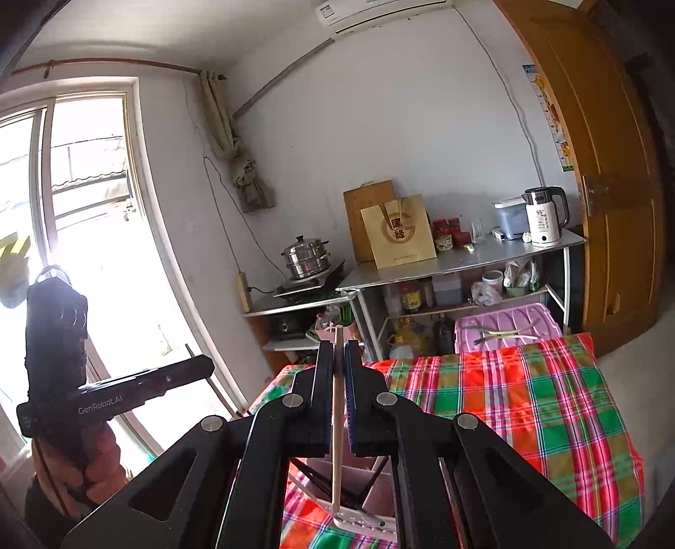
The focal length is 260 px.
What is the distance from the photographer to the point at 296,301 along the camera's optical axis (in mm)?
1370

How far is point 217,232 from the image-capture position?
1414 mm

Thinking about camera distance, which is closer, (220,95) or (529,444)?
(529,444)

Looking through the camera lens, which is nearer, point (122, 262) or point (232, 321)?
point (232, 321)

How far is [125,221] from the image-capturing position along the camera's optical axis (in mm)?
2315

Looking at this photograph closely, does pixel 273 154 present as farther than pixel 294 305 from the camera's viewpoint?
Yes

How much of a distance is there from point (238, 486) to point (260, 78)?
2.090 meters

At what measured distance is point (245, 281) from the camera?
1528 millimetres

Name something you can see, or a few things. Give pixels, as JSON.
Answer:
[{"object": "holder", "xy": [359, 519]}]

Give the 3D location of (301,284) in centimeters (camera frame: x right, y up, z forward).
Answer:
(-18.2, -0.7, 137.6)

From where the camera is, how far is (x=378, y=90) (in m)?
1.222

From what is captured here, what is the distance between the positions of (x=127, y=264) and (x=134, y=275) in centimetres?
16.3

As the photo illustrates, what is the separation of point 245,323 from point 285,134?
1262mm

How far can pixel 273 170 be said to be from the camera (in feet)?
5.373

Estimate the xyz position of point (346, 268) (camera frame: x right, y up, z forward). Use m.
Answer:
(0.069, 0.096, 1.647)

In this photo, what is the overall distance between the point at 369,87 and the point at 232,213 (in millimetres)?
1170

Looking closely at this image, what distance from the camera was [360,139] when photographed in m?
1.386

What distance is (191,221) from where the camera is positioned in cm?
126.9
